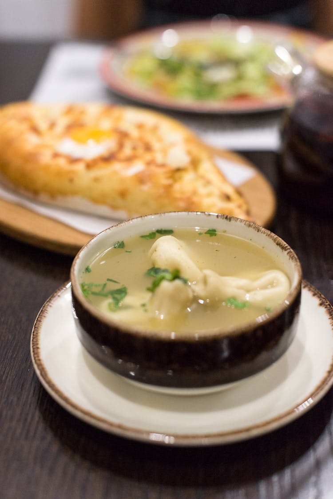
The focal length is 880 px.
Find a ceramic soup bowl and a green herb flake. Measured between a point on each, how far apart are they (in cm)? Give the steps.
Ceramic soup bowl: pixel (196, 340), depth ~ 44.3 cm
Green herb flake: pixel (163, 276), depth ~ 49.1 cm
Difference across the image ~ 3.5 cm
Depth difference = 49.1 - 44.3 = 4.8 cm
Distance = sqrt(difference across the image**2 + depth difference**2) = sqrt(3.5**2 + 4.8**2) = 5.9 cm
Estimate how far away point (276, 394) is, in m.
0.480
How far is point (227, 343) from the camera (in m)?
0.448
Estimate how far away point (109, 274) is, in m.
0.514
